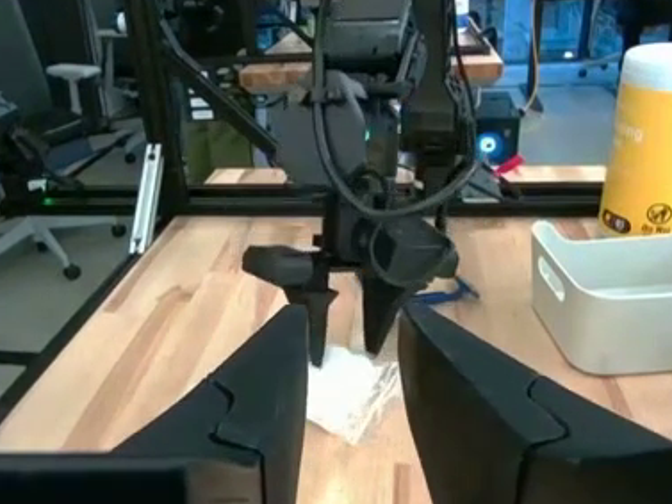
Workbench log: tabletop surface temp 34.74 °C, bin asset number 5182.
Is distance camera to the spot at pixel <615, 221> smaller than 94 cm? yep
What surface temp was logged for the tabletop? 34.74 °C
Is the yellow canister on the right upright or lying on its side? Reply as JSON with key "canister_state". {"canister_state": "upright"}
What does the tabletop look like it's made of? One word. Wood
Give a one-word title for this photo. Robotics
